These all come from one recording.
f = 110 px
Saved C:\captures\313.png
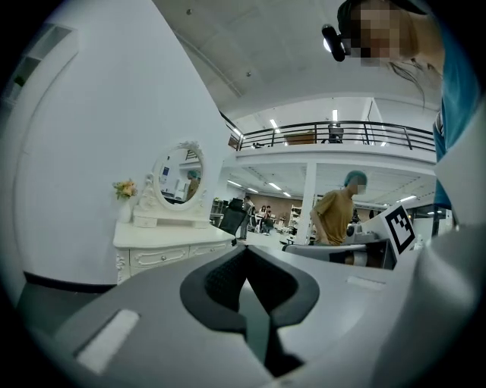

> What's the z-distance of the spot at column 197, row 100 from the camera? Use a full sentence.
The camera depth at the spot at column 197, row 100 is 3.2 feet.
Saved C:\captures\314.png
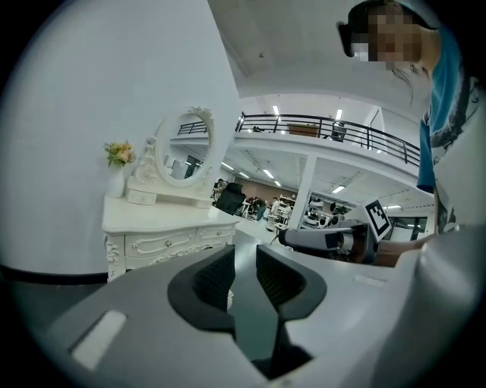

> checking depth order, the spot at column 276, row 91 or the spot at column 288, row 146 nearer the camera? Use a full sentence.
Comparing the spot at column 276, row 91 with the spot at column 288, row 146, the nearer to the camera is the spot at column 288, row 146.
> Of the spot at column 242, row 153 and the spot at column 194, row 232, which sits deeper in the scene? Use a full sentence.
Seen from the camera, of the spot at column 242, row 153 and the spot at column 194, row 232 the further one is the spot at column 242, row 153.
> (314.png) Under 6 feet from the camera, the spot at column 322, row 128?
no
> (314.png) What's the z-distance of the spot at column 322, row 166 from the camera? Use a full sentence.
The distance between the lens and the spot at column 322, row 166 is 9.1 feet.
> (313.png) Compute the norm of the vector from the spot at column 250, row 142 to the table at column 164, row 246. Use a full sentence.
The spot at column 250, row 142 and the table at column 164, row 246 are 12.6 feet apart.
